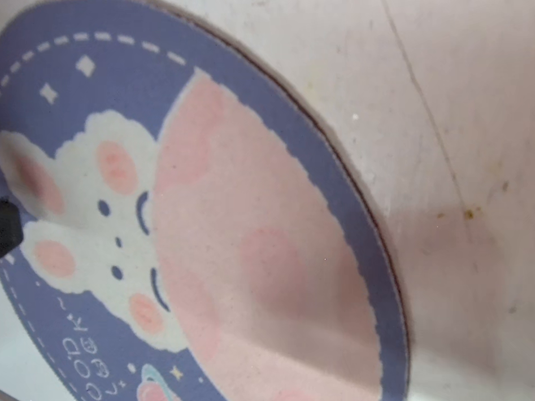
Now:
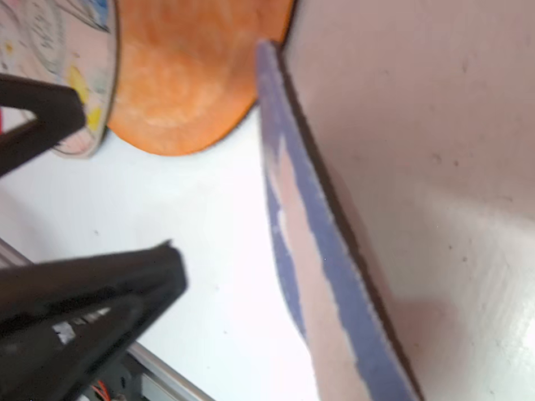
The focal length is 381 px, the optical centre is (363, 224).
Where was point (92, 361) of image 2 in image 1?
moved
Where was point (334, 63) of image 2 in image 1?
out of view
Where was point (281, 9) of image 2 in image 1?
out of view
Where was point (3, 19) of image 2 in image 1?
out of view
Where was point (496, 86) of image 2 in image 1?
out of view
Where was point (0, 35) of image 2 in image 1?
out of view
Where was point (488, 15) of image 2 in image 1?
out of view
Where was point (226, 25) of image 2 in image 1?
out of view
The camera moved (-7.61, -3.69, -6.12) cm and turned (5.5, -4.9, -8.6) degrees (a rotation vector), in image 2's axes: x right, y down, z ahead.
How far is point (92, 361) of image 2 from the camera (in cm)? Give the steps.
Match in image 1: it moved, so can't triangulate
Depth by eye ≈ 10.0 cm
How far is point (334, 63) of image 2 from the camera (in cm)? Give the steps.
Match in image 1: out of view, so can't triangulate
Depth by eye ≈ 18.0 cm
